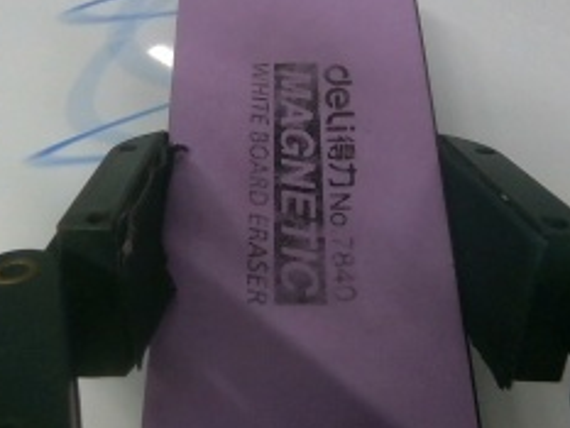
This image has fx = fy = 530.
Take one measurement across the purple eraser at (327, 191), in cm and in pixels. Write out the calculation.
Actual size ≈ 4.3 cm
Edge pixels: (170, 191), (441, 191)
Size in the image = 441 − 170 = 271 px
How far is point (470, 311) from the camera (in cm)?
7.9
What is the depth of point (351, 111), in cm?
8.8
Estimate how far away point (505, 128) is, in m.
0.126
